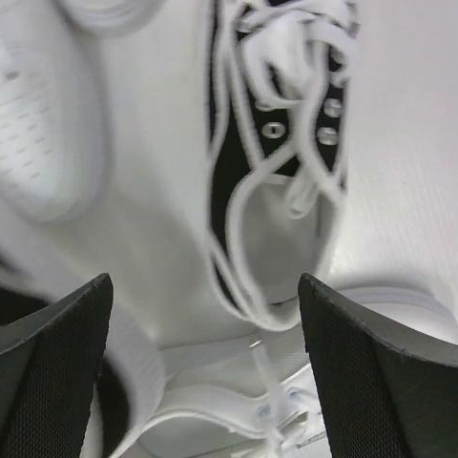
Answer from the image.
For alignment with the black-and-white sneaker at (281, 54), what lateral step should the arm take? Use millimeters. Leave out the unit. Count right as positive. 36
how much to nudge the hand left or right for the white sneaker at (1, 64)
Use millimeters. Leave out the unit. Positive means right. -101
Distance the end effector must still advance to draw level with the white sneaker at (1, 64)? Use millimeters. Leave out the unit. 103
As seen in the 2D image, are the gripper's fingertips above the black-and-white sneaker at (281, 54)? no
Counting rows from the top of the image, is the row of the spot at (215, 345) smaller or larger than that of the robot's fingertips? larger
